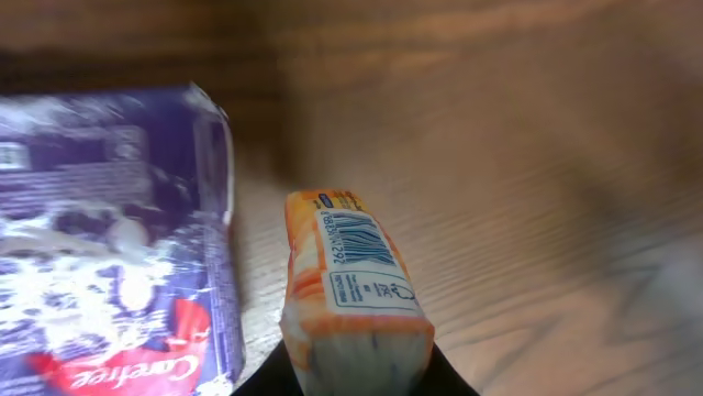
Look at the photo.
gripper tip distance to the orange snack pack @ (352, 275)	1.0 in
